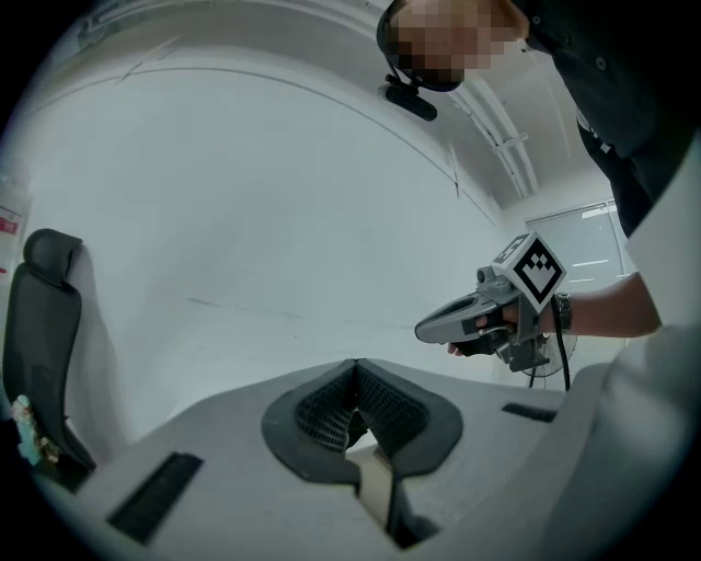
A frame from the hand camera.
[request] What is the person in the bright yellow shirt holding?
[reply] The person's shirt is dark, not yellow, and they are holding a grey hand-held gripper device with a patterned marker on it.
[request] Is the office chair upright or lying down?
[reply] Upright.
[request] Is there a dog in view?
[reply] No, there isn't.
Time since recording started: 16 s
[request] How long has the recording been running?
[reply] The recording has been running for 16 seconds.
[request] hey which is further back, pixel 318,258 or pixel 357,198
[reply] Pixel 357,198 is further away.
